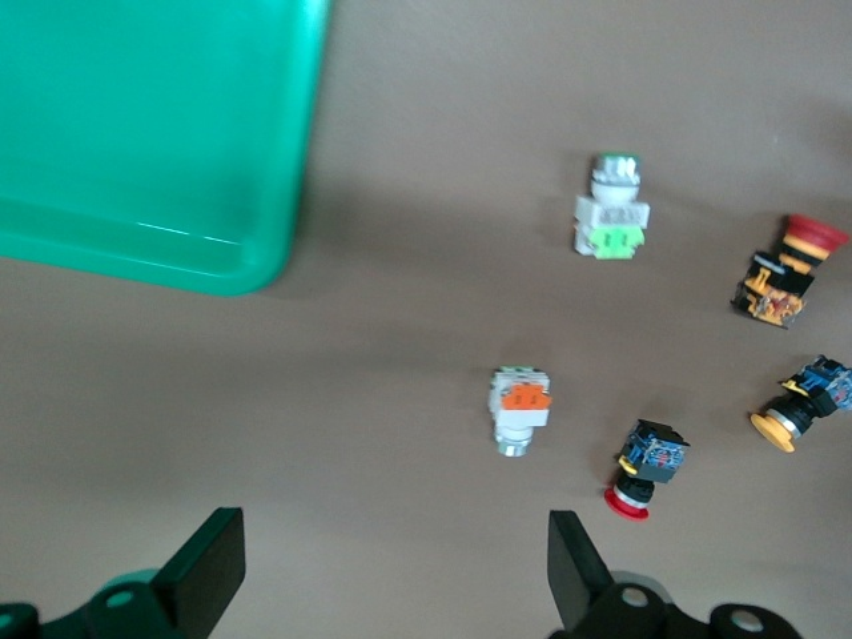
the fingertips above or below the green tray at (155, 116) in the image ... below
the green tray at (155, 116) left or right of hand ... left
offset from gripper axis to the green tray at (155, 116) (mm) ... left by 142 / up by 167
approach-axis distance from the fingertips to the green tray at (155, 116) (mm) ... 134
